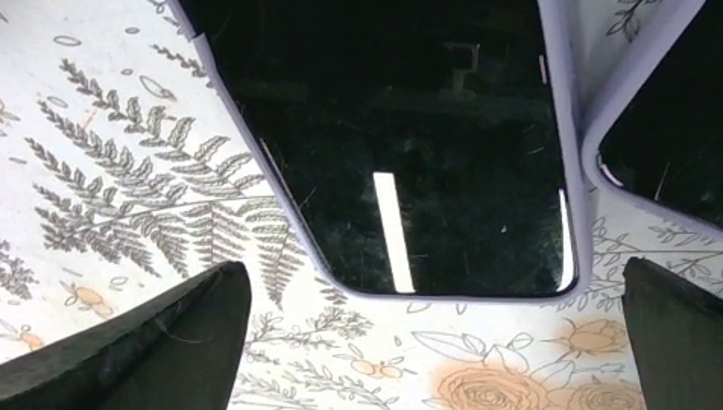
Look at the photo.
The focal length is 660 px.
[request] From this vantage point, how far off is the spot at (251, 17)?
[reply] About 13.1 centimeters
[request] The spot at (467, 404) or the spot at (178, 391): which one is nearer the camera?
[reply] The spot at (178, 391)
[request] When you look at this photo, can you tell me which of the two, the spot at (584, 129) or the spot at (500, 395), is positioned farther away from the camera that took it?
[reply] The spot at (500, 395)
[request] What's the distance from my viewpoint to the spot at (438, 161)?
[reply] About 14.4 centimeters
